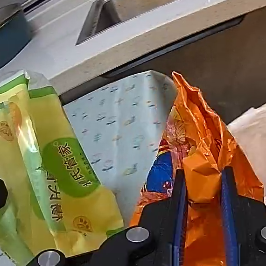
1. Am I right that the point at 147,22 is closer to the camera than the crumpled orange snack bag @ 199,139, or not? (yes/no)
No
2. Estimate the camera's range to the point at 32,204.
Close to 0.175 metres.
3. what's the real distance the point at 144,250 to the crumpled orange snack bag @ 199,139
That's roughly 0.058 metres.
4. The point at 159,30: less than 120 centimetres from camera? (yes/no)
Yes
